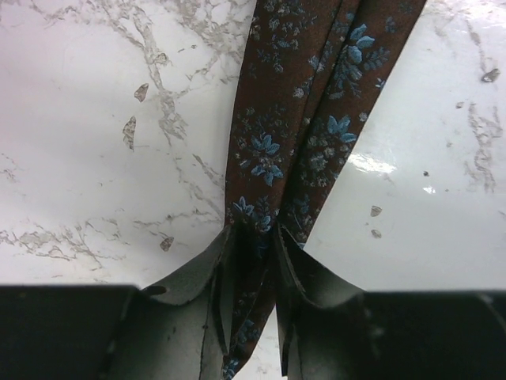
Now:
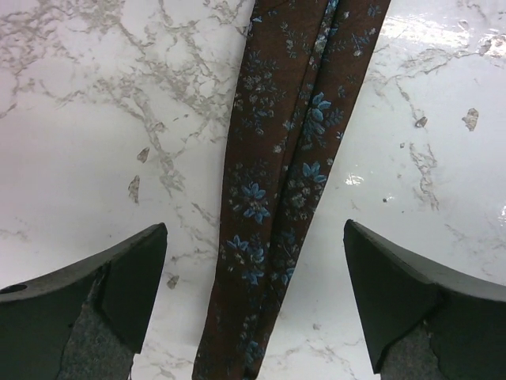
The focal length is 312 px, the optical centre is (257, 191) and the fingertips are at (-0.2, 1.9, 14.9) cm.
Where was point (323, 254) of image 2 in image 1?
[342, 231]
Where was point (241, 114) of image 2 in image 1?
[257, 44]
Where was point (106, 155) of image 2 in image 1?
[99, 89]
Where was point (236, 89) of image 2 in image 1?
[254, 11]
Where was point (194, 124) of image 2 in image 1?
[203, 58]
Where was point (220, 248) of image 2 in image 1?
[226, 210]
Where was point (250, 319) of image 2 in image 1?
[247, 296]
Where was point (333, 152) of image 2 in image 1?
[368, 105]
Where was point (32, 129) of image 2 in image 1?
[18, 52]
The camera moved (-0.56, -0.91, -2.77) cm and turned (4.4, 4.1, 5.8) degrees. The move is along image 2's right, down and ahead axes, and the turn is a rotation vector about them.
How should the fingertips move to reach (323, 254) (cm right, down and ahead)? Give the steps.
In image 1: (342, 231)
Lens distortion: small
Corrected for the turn = (342, 231) rotated by (-4.4, -4.1, -5.8) degrees = (324, 247)
Parallax in y = 247 - 254 = -7 px, too small to triangulate
Depth ≈ 18.1 cm
Right of the camera = (x - centre x) * depth / focal length = (323 - 257) * 18.1 / 312 = 3.8 cm
Down from the camera = (y - centre y) * depth / focal length = (254 - 191) * 18.1 / 312 = 3.7 cm
Offset = (right, down, depth) - fingertips = (3.8, 3.7, 18.1) - (-0.2, 1.9, 14.9) = (4.0, 1.8, 3.2) cm
Between the fingers? no
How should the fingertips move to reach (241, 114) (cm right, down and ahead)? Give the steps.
In image 1: (257, 44)
Lens distortion: small
Corrected for the turn = (257, 44) rotated by (-4.4, -4.1, -5.8) degrees = (222, 74)
Parallax in y = 74 - 114 = -40 px
Pixels from centre = 74 - 191 = -117 px
Depth = (focal length * move down - pixels from centre * move ahead) / parallax = (312 * (-0.91) - (-117) * (-2.77)) / (-40) = (-283.92 - 324.09) / (-40) = -608.01 / (-40) = 15.2 cm
Right of the camera = (x - centre x) * depth / focal length = (241 - 257) * 15.2 / 312 = -0.8 cm
Down from the camera = (y - centre y) * depth / focal length = (114 - 191) * 15.2 / 312 = -3.8 cm
Offset = (right, down, depth) - fingertips = (-0.8, -3.8, 15.2) - (-0.2, 1.9, 14.9) = (-0.6, -5.7, 0.3) cm
Between the fingers? no
